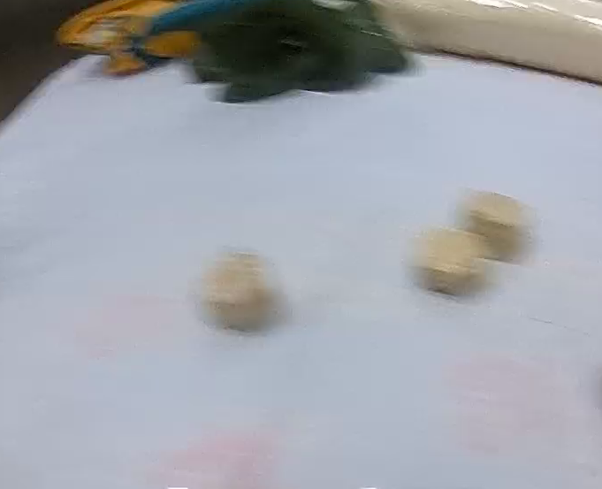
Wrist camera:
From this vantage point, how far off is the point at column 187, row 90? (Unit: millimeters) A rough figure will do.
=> 444 millimetres
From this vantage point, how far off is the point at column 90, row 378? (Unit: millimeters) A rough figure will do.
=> 197 millimetres
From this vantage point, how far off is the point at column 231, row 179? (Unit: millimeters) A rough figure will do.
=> 305 millimetres
